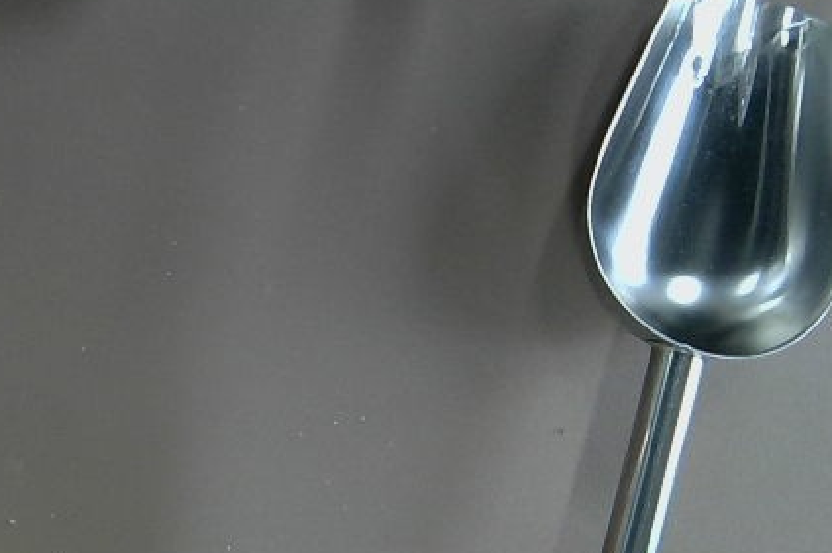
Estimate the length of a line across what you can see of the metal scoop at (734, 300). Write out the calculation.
Physical size ≈ 7.5 cm
Edge pixels: (614, 297), (830, 303)
Size in pixels = √((830 - 614)² + (303 - 297)²) = 216 px
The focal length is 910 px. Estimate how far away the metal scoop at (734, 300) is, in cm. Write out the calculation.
Depth = focal length × physical size / size in pixels = 910 × 7.5 / 216 = 31.6 cm
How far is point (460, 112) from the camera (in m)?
0.357
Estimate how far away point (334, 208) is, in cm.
35.7
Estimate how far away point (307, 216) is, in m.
0.356
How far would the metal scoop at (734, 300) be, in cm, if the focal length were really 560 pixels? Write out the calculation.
Depth = focal length × physical size / size in pixels = 560 × 7.5 / 216 = 19.4 cm
